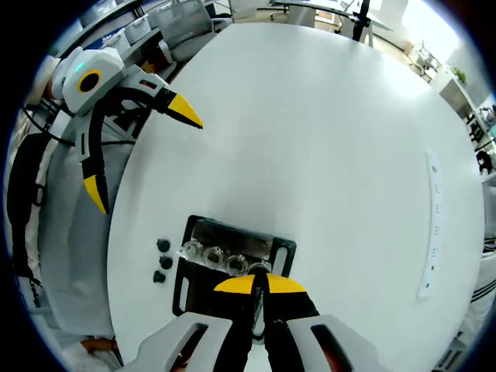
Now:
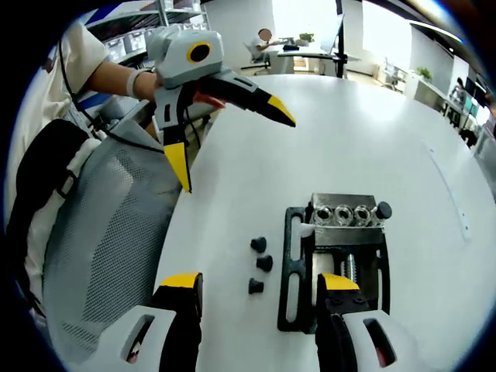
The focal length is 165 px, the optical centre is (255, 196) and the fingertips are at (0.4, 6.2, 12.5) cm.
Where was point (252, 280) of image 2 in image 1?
[156, 273]
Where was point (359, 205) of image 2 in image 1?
[237, 254]
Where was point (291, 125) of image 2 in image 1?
[199, 127]
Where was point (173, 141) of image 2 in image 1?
[88, 174]
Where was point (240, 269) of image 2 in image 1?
[149, 260]
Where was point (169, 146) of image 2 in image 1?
[86, 180]
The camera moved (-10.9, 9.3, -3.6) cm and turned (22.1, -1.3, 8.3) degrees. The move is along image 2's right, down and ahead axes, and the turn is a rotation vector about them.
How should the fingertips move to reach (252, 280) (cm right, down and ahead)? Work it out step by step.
Same point in image 1: (156, 273)
Lens distortion: too large to triangulate
Depth ≈ 16.0 cm
Right of the camera ≈ -0.3 cm
Down from the camera ≈ 9.1 cm
Offset = (right, down, depth) - fingertips = (-0.3, 9.1, 16.0) - (0.4, 6.2, 12.5) = (-0.7, 2.9, 3.5) cm
Is that point where the fingertips would close? no
